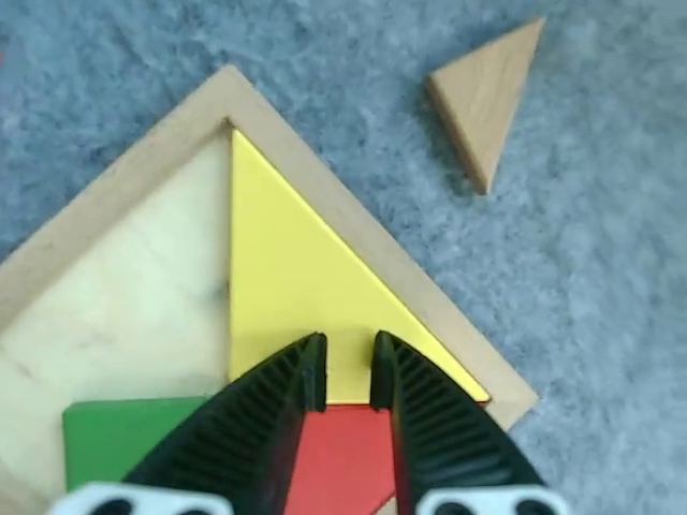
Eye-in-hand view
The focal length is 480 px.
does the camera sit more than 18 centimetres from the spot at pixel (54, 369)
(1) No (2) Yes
(1) No
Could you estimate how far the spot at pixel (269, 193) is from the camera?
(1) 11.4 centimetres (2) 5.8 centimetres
(1) 11.4 centimetres
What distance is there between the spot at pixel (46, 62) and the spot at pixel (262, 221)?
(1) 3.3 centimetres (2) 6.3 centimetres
(2) 6.3 centimetres
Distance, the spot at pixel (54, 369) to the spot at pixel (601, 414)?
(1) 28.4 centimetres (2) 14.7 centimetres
(2) 14.7 centimetres
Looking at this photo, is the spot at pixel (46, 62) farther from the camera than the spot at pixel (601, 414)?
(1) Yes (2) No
(2) No
